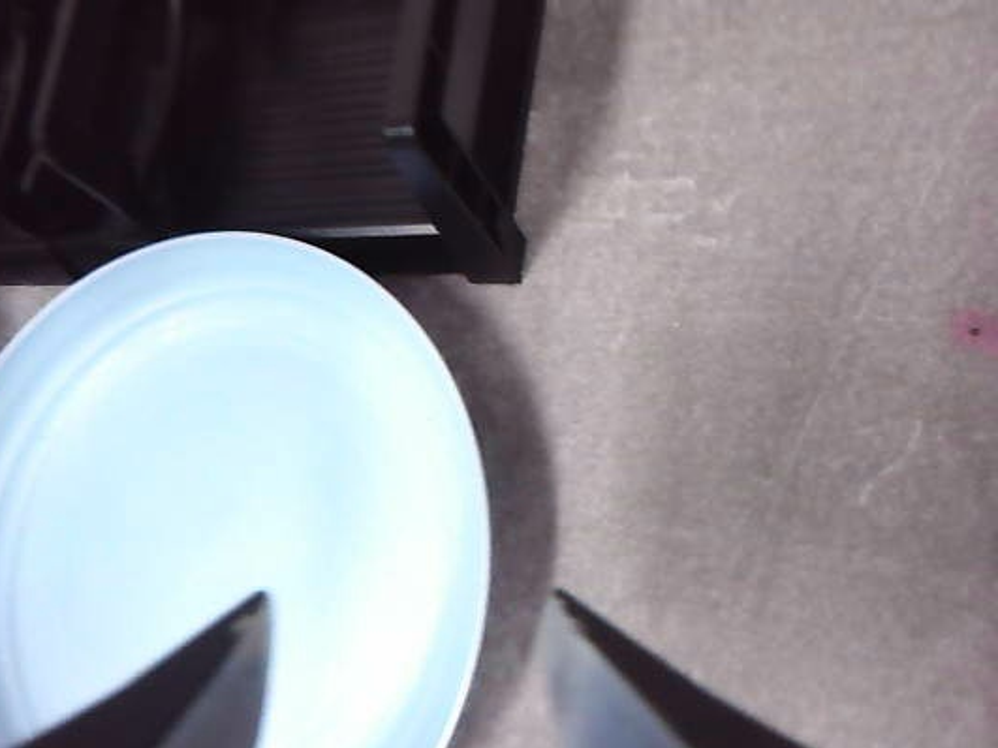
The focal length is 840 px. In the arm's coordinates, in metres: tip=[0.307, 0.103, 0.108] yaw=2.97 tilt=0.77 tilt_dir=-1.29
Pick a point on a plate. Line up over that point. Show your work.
Plate: pixel (222, 421)
Spot straight below the gripper: (557, 656)
Error right in the picture: about -0.108 m
Error up in the picture: about 0.077 m
Picture right, in the arm's axes = (cos(yaw), sin(yaw)) = (cos(2.97), sin(2.97)) = (-0.985, 0.171)
Picture up, in the arm's axes = (-sin(yaw), cos(yaw)) = (-0.171, -0.985)
Move = error right * picture right + error up * picture up = -0.108 * (-0.985, 0.171) + 0.077 * (-0.171, -0.985) = (0.093, -0.094) m
New position = tip + move = (0.307, 0.103) + (0.093, -0.094) = (0.400, 0.009) m
Distance to move = sqrt(0.093^2 + (-0.094)^2) = 0.132 m
Lined up before the move (within 0.02 m)? 0.132 >= 0.02, so no
